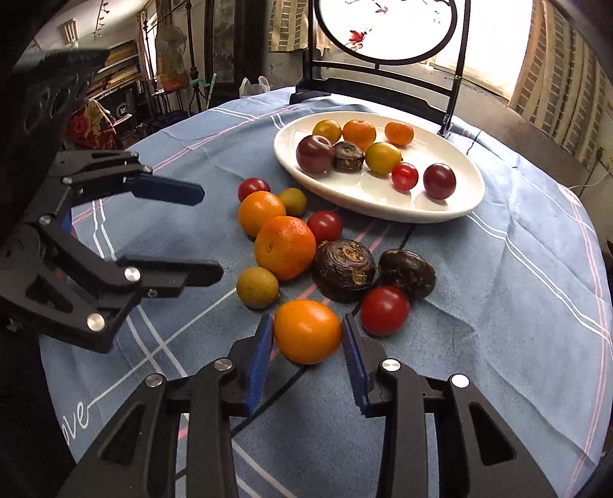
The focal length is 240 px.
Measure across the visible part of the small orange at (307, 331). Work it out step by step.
True size ≈ 3.4 cm
Edge pixels: (307, 300), (307, 364)
Size in the image = 364 - 300 = 64 px
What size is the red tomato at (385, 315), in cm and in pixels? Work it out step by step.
True size ≈ 3.0 cm
Edge pixels: (385, 285), (385, 335)
Size in the image = 335 - 285 = 50 px
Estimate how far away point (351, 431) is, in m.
0.10
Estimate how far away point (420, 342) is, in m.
0.14
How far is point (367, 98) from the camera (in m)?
0.41
